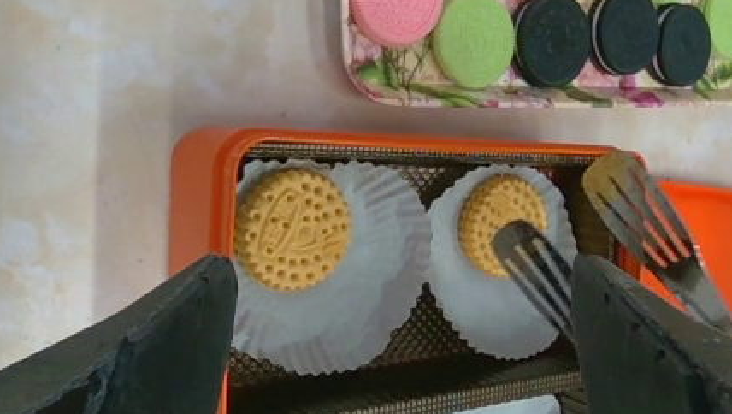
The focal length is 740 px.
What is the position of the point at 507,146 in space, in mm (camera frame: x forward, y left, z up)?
(292, -56, 24)

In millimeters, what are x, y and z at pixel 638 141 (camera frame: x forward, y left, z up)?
(413, -156, 38)

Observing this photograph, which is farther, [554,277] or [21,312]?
[554,277]

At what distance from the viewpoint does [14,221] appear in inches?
10.18

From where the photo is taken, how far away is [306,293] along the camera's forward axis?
30.8cm

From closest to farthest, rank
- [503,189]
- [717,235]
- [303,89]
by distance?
1. [303,89]
2. [503,189]
3. [717,235]

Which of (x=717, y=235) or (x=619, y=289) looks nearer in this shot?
(x=619, y=289)

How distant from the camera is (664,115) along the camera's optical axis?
1.386 ft

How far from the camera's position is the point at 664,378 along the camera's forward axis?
0.10 m

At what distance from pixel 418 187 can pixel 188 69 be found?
0.11 metres

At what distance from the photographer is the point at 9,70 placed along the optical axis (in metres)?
0.25

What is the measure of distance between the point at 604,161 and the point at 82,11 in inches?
8.79

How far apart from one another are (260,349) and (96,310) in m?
0.06

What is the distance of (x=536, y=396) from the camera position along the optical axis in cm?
33.5

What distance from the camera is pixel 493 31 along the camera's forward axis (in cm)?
33.7

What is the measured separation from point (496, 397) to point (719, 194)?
228 millimetres

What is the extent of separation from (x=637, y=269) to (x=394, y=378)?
125 mm

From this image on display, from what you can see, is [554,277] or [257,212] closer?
[257,212]

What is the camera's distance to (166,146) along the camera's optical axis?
0.28m

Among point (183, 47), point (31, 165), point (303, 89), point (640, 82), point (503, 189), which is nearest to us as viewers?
point (31, 165)

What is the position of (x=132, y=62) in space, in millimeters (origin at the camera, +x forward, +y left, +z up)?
(272, 85, 53)

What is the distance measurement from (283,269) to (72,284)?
0.08 metres

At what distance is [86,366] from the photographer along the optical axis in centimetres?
9.1
